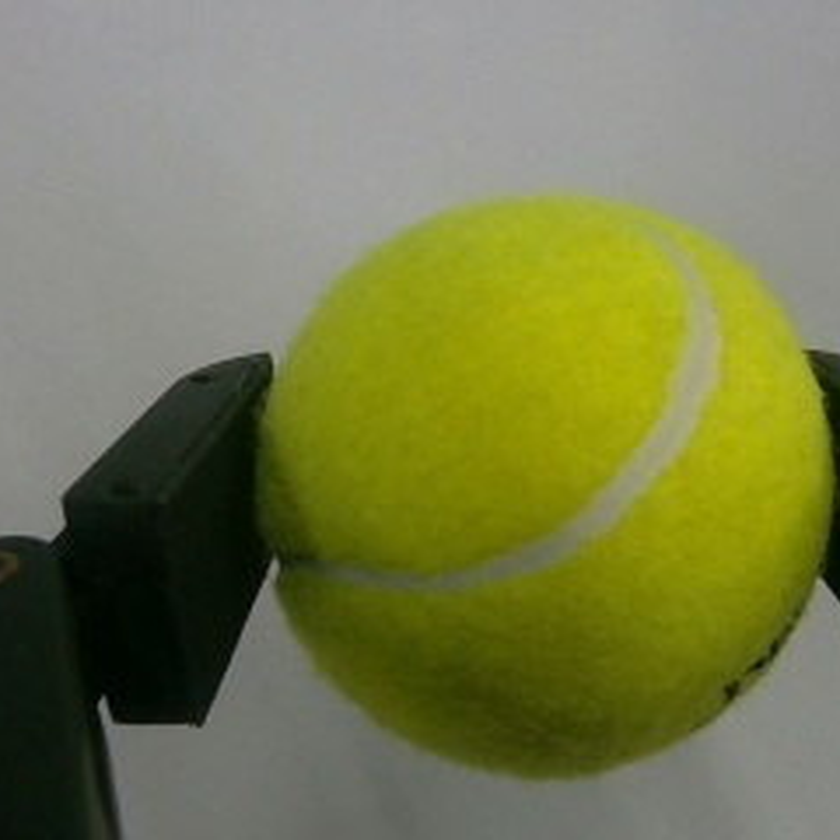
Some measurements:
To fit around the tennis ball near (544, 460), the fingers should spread 6 centimetres.
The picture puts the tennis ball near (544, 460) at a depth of 7 centimetres.
